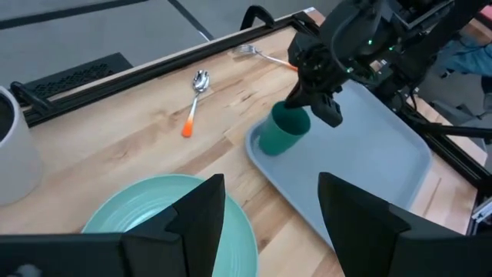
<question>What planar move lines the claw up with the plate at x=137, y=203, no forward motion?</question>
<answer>0.181m to the left / 0.164m down</answer>
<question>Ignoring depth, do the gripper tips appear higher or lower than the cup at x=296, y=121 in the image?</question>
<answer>lower</answer>
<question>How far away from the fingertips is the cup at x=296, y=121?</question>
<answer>0.381m</answer>
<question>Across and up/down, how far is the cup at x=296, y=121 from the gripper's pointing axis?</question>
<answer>0.081m to the right / 0.073m down</answer>
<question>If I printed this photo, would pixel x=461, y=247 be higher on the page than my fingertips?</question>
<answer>nope</answer>
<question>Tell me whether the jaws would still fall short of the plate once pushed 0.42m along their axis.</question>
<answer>nope</answer>
